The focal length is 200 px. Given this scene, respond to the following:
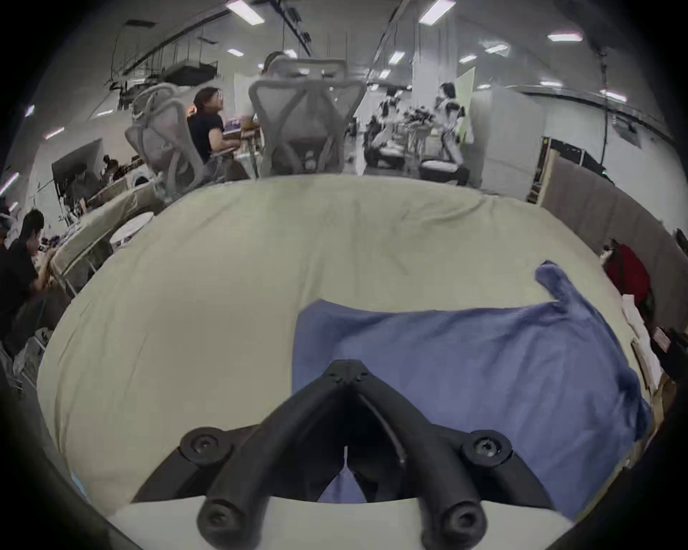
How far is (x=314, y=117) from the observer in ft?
2.39

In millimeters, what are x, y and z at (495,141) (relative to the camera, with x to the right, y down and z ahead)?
(2082, -1860, 1903)

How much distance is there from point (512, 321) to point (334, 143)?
106.1cm

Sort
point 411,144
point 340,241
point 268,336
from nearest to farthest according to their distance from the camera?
point 268,336 < point 340,241 < point 411,144

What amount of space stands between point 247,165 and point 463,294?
1459 mm

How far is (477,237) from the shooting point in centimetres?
42.2

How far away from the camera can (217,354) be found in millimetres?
198

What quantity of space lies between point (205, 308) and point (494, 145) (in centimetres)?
339.7

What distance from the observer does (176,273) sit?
30.9cm

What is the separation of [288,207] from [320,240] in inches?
8.40

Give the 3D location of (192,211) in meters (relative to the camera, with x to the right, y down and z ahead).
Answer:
(-0.535, -0.227, 0.568)

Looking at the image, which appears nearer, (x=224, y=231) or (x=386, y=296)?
(x=386, y=296)

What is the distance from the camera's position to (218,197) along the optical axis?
25.68 inches

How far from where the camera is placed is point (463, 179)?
7.456 ft

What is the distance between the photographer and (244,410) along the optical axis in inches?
6.07

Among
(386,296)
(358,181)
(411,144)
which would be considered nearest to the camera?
(386,296)

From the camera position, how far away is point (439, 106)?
177.6 centimetres

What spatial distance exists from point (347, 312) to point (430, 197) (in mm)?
563

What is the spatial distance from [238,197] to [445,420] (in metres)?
0.78

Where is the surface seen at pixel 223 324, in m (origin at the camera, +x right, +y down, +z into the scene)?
(-0.159, 0.063, 0.231)

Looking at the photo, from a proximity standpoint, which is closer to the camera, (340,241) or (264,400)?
(264,400)

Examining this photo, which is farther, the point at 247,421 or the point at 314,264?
the point at 314,264

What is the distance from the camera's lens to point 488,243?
1.325ft
